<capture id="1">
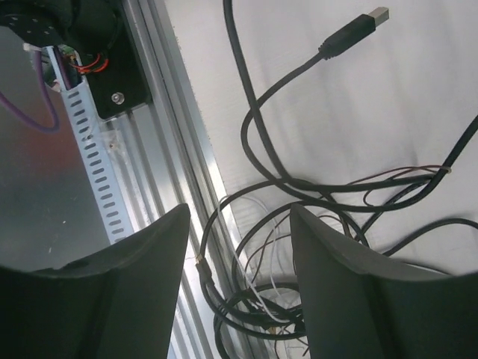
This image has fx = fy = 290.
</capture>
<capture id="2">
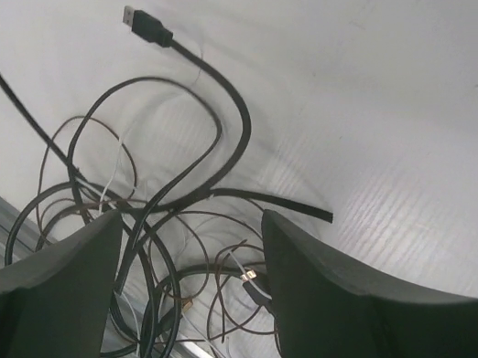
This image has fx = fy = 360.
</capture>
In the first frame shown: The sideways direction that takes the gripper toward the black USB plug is right.
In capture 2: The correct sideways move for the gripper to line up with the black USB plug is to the left.
